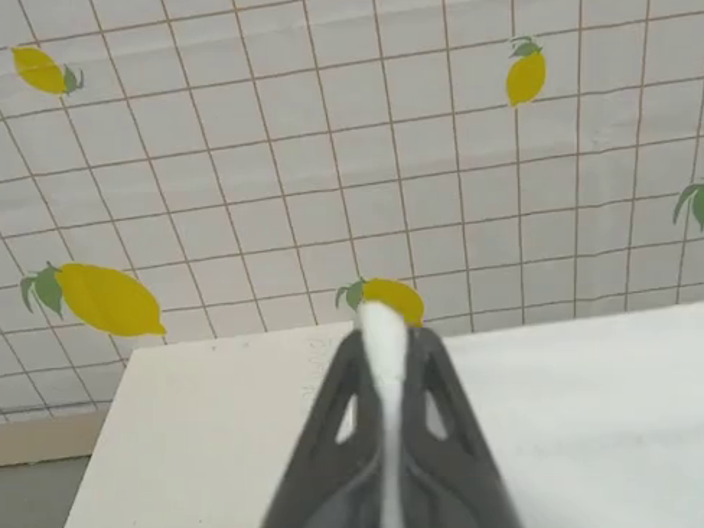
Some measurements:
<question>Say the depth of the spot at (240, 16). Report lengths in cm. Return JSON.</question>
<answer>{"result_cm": 52.7}</answer>
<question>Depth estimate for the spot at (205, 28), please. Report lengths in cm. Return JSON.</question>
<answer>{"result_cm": 53.1}</answer>
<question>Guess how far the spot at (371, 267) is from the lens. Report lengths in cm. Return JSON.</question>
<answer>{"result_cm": 64.9}</answer>
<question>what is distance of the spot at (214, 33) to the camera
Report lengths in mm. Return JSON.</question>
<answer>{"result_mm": 533}</answer>
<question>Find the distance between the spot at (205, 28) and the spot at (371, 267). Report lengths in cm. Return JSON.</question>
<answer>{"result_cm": 24.6}</answer>
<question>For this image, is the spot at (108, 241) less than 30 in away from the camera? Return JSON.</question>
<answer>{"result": true}</answer>
